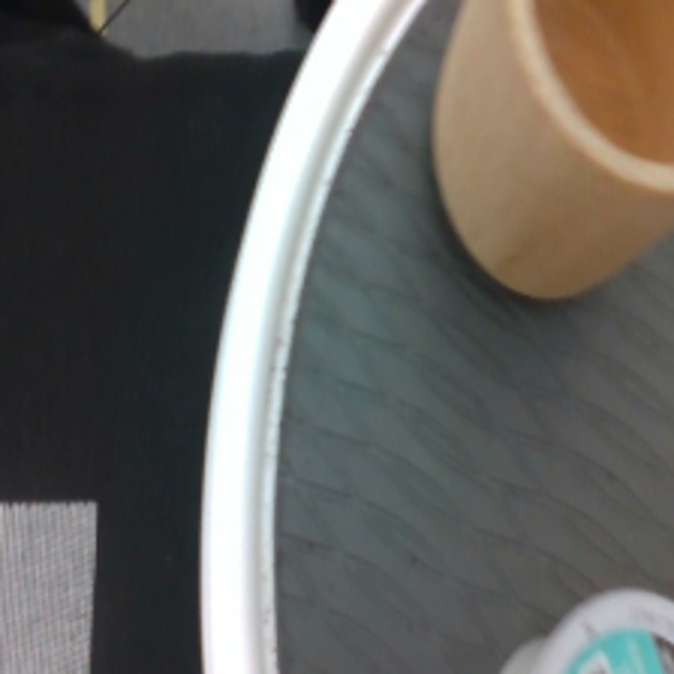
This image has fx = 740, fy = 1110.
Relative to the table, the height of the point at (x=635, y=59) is thirty millimetres.
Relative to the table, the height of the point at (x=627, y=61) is twenty-nine millimetres.
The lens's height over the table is one hundred ninety-one millimetres.
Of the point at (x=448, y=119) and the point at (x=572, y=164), the point at (x=572, y=164) is higher.
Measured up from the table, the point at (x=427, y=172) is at zero millimetres.
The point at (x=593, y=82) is twenty-three millimetres above the table.
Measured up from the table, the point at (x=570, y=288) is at eighteen millimetres.
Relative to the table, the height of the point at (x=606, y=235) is forty-three millimetres.
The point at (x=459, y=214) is sixteen millimetres above the table.
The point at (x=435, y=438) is zero millimetres above the table.
